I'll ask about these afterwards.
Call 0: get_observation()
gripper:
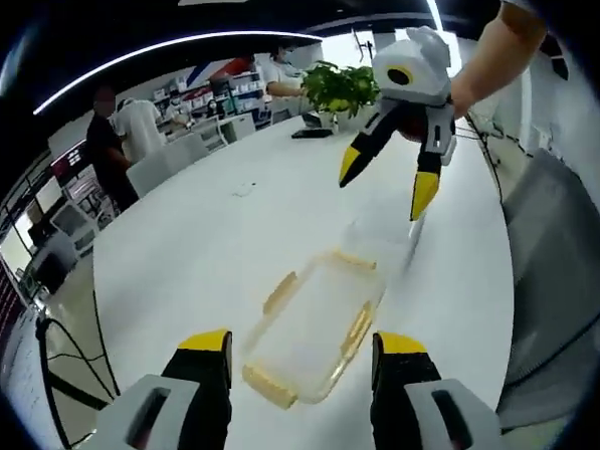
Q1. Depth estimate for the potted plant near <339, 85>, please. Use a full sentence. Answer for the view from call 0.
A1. In camera coordinates, the potted plant near <339, 85> has a depth of 71.7 cm.

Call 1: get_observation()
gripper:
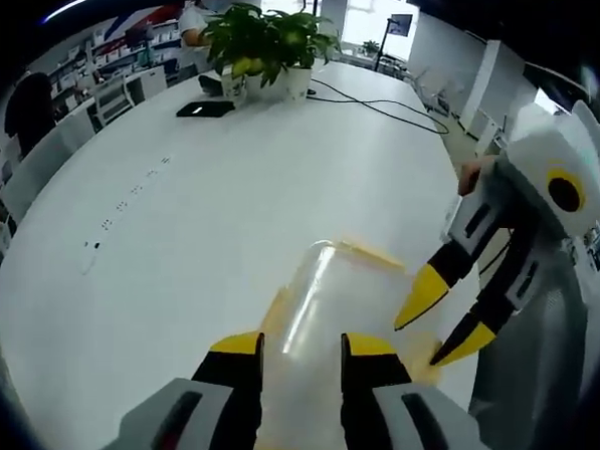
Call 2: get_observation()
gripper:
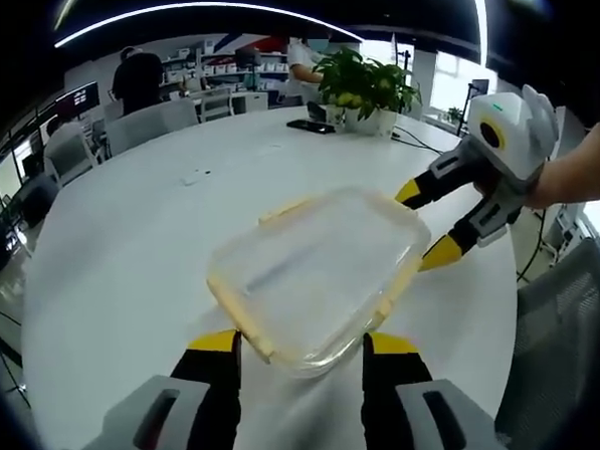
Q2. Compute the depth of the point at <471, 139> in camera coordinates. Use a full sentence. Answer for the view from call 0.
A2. In camera coordinates, the point at <471, 139> has a depth of 64.6 cm.

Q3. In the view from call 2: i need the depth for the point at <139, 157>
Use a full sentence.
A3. From where the picture was taken, the point at <139, 157> is about 53.7 cm away.

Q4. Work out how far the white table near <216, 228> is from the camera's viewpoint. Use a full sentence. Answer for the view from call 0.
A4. Measured from the camera, the white table near <216, 228> is 41.6 cm away.

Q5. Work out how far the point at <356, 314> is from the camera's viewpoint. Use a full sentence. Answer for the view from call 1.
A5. The point at <356, 314> has a depth from the camera of 21.0 cm.

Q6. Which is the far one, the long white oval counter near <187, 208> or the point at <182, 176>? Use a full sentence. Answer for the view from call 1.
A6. In terms of distance to the camera, between the long white oval counter near <187, 208> and the point at <182, 176> the larger belongs to the point at <182, 176>.

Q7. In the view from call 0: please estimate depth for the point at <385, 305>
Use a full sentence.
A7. The depth of the point at <385, 305> is 22.0 cm.

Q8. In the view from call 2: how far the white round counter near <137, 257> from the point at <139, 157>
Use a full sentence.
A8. The distance of the white round counter near <137, 257> from the point at <139, 157> is about 53.2 cm.

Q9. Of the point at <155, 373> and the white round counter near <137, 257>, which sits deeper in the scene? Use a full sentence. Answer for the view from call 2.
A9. Of the point at <155, 373> and the white round counter near <137, 257>, the more remote from the camera is the white round counter near <137, 257>.

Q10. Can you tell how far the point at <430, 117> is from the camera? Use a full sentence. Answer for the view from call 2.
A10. The camera is separated from the point at <430, 117> by 265.1 cm.

